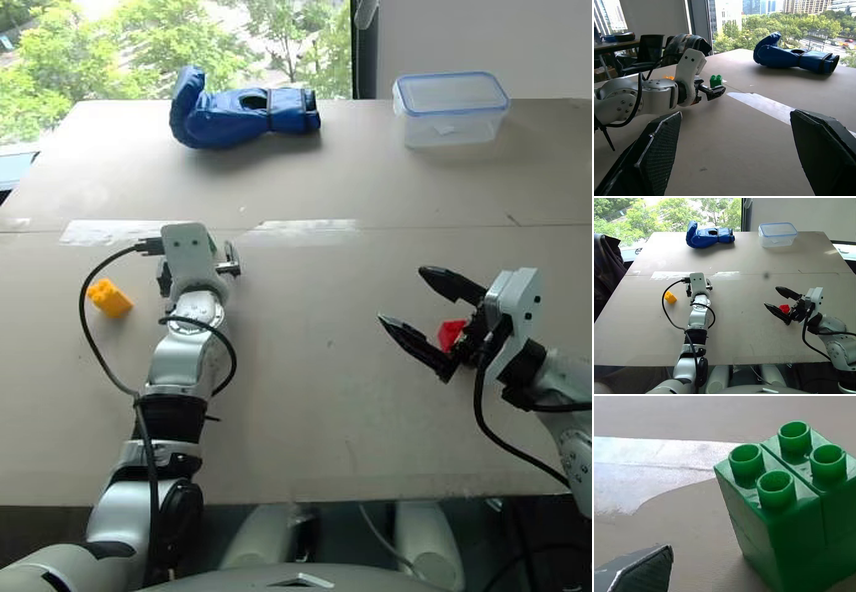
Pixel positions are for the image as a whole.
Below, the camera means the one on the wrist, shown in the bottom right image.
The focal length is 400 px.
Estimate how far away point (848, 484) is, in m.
0.107
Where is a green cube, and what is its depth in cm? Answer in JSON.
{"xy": [795, 509], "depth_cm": 10.4}
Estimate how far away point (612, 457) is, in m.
0.233
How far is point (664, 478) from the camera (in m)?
0.208
